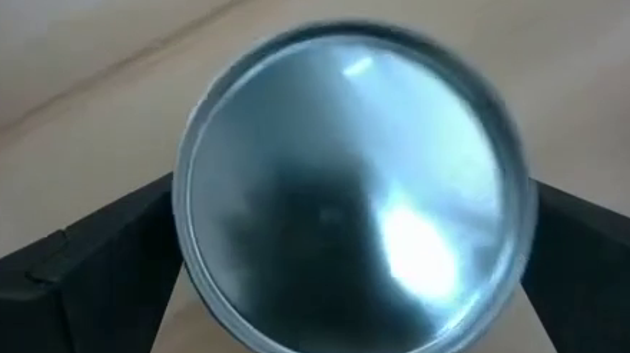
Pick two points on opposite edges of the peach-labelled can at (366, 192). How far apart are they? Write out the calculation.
True size ≈ 7.0 cm
Edges: (172, 192), (536, 192)
Size in the image = 536 - 172 = 364 px
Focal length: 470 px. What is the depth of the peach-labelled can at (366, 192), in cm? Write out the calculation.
Depth = focal length * true size / size in the image = 470 * 7.0 / 364 = 9.0 cm
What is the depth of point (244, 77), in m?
0.09
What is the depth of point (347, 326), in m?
0.09
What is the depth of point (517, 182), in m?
0.09
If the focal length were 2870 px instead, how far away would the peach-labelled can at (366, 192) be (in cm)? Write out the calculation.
Depth = focal length * true size / size in the image = 2870 * 7.0 / 364 = 55.2 cm
